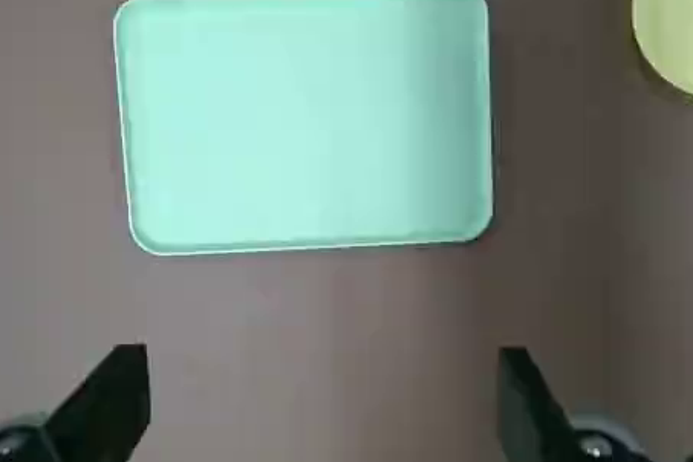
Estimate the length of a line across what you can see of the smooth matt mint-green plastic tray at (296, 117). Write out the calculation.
Real span: about 38.5 cm
Edge pixels: (123, 126), (488, 109)
Span in the image = sqrt((488 - 123)^2 + (126 - 109)^2) = 365 px
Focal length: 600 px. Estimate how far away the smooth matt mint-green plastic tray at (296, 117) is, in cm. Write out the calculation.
Distance from the camera = focal length * real span / span in the image = 600 * 38.5 / 365 = 63.3 cm
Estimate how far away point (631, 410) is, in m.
0.664
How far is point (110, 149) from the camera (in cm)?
62.5
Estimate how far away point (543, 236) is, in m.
0.642
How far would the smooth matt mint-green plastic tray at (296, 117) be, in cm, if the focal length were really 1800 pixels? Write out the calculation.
Distance from the camera = focal length * real span / span in the image = 1800 * 38.5 / 365 = 189.9 cm
